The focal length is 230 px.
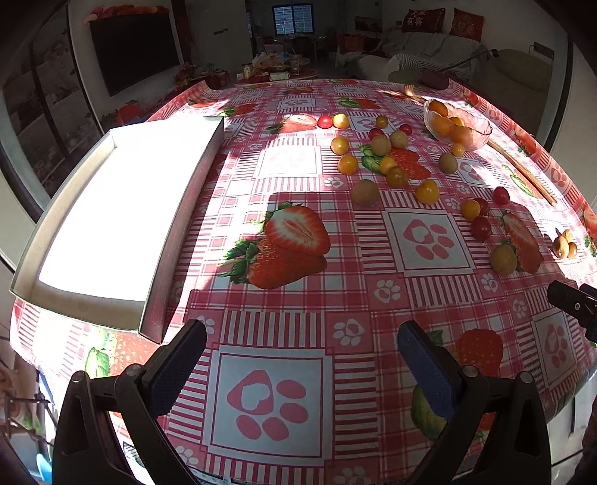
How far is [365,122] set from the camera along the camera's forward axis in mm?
318

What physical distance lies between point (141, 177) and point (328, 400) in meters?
0.352

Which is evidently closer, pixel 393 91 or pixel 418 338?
pixel 418 338

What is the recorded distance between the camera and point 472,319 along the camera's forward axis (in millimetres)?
129

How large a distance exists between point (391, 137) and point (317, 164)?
112 millimetres

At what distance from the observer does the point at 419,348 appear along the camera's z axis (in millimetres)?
82

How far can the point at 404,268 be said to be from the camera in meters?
0.159

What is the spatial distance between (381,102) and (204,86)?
507 mm

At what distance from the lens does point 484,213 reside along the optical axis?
0.177 meters

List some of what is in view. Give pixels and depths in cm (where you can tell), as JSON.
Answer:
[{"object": "red strawberry-print tablecloth", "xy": [299, 310], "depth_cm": 14.7}, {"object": "glass bowl", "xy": [457, 126]}, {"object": "white shallow box", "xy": [112, 209], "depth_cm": 22.9}]

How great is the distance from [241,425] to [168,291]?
108mm

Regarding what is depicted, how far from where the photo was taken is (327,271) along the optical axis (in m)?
0.163

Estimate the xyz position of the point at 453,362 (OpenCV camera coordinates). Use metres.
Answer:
(0.057, 0.040, 0.066)

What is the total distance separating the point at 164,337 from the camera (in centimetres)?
13.7

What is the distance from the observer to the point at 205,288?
0.524ft

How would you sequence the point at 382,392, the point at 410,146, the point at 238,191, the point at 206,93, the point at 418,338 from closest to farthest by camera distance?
the point at 418,338
the point at 382,392
the point at 238,191
the point at 410,146
the point at 206,93

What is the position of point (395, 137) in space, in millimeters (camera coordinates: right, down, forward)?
(122, -151, 250)

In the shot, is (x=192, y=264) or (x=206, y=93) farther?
(x=206, y=93)
